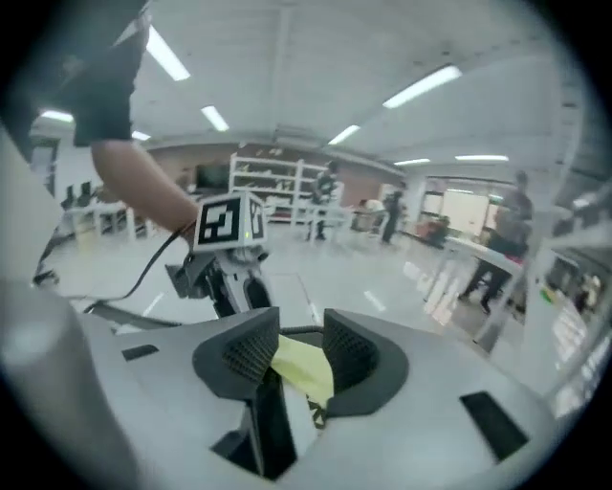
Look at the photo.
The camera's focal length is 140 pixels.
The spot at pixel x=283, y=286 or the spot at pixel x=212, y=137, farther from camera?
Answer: the spot at pixel x=212, y=137
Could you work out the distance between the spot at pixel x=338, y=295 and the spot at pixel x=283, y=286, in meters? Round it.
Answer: 0.6 meters
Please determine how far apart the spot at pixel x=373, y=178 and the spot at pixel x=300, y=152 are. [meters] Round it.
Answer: 2.7 meters
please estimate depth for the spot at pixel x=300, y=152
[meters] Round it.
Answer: 4.2 meters
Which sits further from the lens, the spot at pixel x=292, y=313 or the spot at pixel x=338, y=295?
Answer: the spot at pixel x=338, y=295
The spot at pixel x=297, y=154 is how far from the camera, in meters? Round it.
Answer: 4.2 meters
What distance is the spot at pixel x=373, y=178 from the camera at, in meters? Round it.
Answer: 4.6 meters
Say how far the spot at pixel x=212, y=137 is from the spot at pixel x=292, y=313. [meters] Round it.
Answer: 5.4 meters
